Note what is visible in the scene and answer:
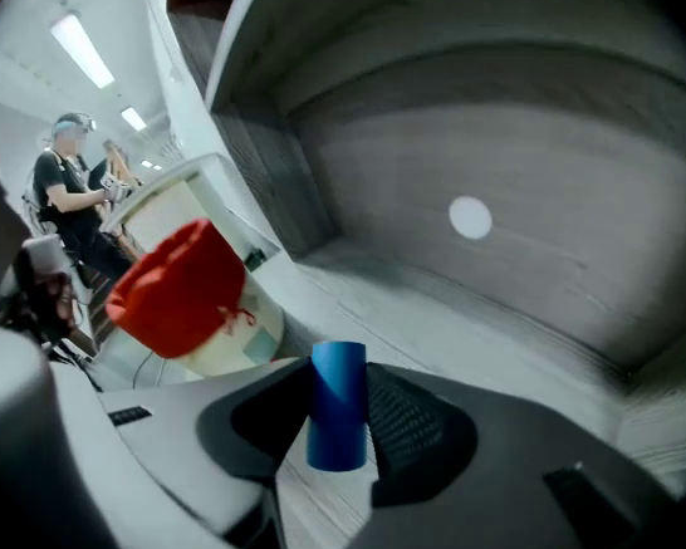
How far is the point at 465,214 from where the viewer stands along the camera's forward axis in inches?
7.34

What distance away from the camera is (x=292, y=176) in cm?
33.7

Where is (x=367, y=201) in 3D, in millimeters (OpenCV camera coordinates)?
(41, -122, 301)

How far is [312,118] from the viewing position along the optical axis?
246 mm

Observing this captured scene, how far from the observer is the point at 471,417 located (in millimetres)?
45

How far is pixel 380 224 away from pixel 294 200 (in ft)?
0.598

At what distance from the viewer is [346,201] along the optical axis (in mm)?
343

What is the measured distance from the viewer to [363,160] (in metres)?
0.243

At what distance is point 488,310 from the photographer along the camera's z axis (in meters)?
0.223

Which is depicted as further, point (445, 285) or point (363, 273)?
point (363, 273)

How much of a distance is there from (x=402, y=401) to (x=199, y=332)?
0.688 ft

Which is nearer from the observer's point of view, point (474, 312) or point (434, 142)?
point (434, 142)

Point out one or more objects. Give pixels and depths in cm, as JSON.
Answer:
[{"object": "upright blue cylinder", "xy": [338, 406], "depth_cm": 9.2}]

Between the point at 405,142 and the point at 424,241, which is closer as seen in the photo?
the point at 405,142

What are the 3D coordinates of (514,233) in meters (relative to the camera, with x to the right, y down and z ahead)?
(0.177, -0.040, 0.153)

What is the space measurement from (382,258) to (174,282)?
1.040 feet

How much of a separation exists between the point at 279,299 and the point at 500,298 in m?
0.369

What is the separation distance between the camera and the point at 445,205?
0.656ft
